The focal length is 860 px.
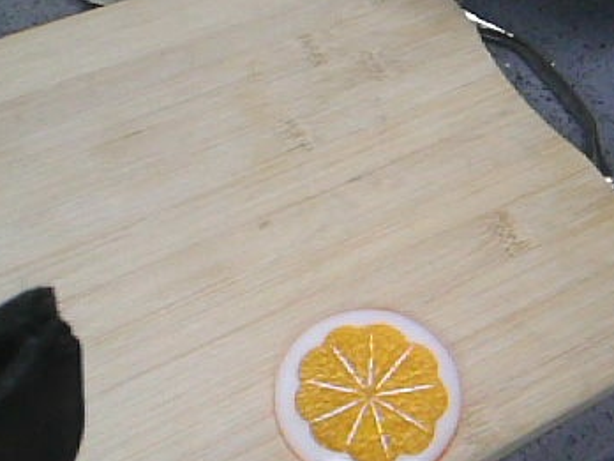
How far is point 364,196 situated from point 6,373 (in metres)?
0.23

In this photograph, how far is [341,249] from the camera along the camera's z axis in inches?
12.11

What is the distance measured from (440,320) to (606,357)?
56 mm

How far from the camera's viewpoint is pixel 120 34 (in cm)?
36.8

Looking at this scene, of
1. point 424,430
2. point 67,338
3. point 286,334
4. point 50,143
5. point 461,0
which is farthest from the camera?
point 461,0

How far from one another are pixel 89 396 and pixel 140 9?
0.17 meters

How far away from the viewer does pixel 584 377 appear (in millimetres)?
279

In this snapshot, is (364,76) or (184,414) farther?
(364,76)

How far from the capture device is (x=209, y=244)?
12.24 inches

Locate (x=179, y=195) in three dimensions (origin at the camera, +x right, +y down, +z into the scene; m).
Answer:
(-0.047, -0.013, 0.323)

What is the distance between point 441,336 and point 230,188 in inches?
3.79

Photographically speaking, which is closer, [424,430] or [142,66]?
[424,430]

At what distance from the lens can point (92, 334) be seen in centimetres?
29.4

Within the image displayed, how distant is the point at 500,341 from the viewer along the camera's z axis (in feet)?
0.94

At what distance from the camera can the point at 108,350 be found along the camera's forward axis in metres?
0.29

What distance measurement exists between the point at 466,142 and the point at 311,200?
6.6 cm

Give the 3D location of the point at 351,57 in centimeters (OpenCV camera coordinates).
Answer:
(1.9, -7.2, 35.8)

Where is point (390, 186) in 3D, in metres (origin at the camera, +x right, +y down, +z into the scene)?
(0.031, -0.016, 0.322)

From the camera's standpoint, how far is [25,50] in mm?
364

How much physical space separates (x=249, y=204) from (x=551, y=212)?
11.1 centimetres

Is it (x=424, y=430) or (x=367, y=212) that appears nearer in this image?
(x=424, y=430)

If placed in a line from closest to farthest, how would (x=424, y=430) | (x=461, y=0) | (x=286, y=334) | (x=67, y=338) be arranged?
1. (x=67, y=338)
2. (x=424, y=430)
3. (x=286, y=334)
4. (x=461, y=0)

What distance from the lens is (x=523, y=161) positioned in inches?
12.83
